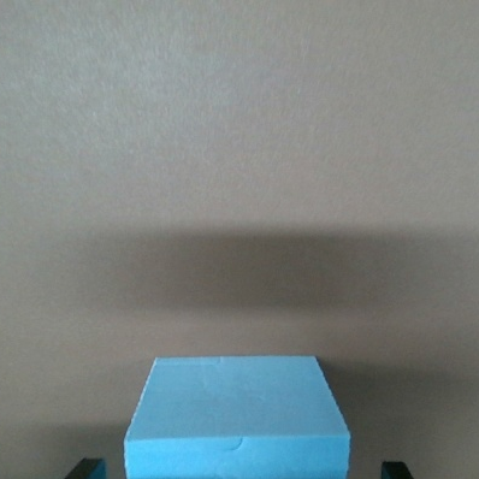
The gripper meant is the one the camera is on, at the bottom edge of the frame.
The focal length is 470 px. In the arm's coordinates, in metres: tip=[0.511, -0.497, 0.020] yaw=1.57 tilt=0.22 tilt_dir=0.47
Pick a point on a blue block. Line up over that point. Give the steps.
Blue block: pixel (236, 463)
Spot straight below the gripper: (245, 470)
Gap right in the picture ~ -0.003 m
Gap up in the picture ~ 0.026 m
Picture right, in the arm's axes = (cos(yaw), sin(yaw)) = (cos(1.57), sin(1.57)) = (0.001, 1.000)
Picture up, in the arm's axes = (-sin(yaw), cos(yaw)) = (-1.000, 0.001)
Move = gap right * picture right + gap up * picture up = -0.003 * (0.001, 1.000) + 0.026 * (-1.000, 0.001) = (-0.026, -0.003) m
Goal = tip + move = (0.511, -0.497) + (-0.026, -0.003) = (0.485, -0.500) m
Length of the move = sqrt((-0.026)**2 + (-0.003)**2) = 0.026 m
Lined up before the move (within 0.02 m)? 0.026 >= 0.02, so no
